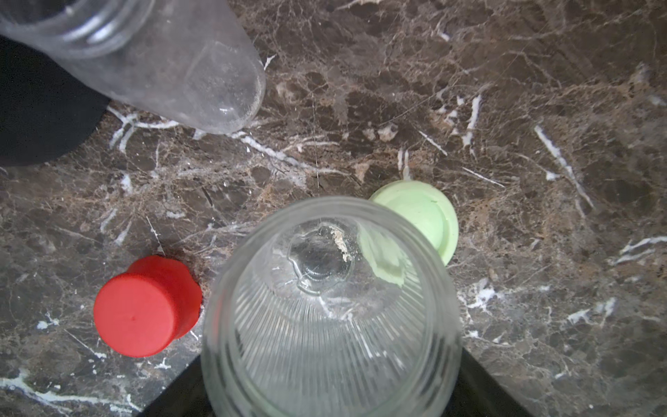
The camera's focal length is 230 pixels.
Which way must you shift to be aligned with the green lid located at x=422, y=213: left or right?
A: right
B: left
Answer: A
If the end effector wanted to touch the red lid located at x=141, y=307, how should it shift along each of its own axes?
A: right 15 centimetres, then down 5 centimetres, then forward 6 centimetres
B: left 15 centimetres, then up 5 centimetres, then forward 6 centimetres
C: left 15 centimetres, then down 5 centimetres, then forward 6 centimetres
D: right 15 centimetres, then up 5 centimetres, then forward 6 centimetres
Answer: C
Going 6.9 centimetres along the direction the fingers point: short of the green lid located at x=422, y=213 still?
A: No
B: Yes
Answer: B
